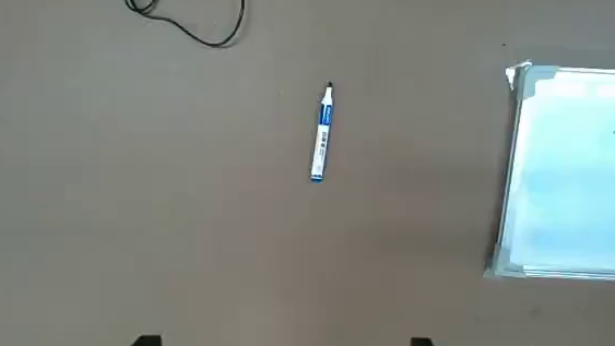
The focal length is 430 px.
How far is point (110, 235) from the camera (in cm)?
63.5
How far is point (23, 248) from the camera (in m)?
0.643
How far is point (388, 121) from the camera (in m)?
0.590
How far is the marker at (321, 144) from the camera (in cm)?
59.3
